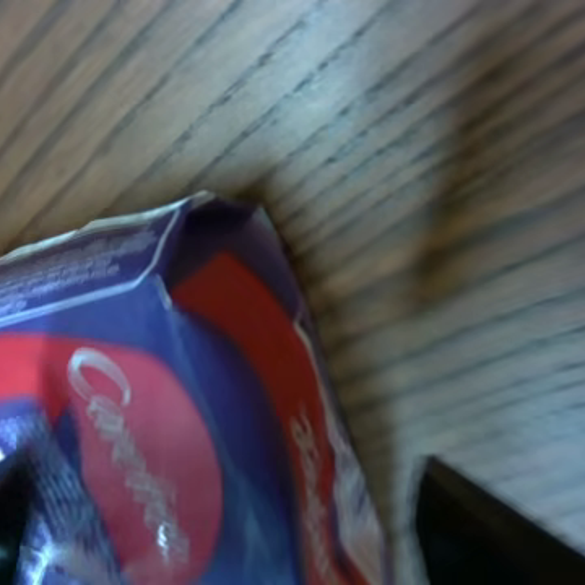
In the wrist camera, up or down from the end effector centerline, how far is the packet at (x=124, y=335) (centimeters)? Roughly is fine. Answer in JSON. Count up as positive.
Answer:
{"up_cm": 3}
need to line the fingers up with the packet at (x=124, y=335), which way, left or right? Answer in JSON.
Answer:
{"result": "left"}
